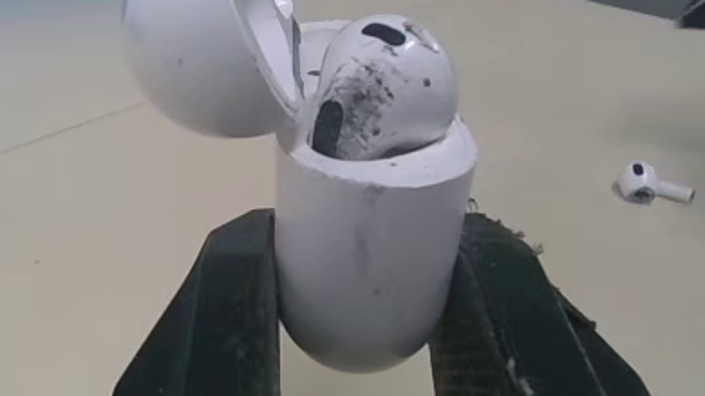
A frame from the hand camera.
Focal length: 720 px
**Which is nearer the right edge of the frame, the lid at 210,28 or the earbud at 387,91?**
the earbud

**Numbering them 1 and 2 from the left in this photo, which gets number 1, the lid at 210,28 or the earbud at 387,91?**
the lid

